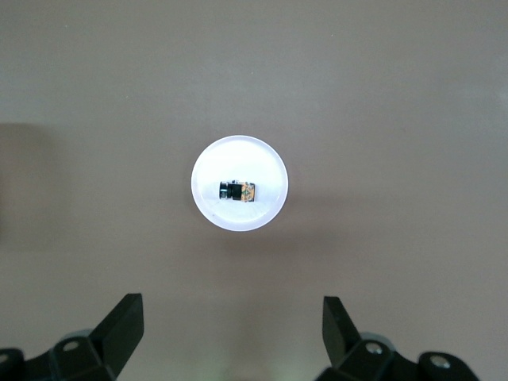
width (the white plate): 185mm
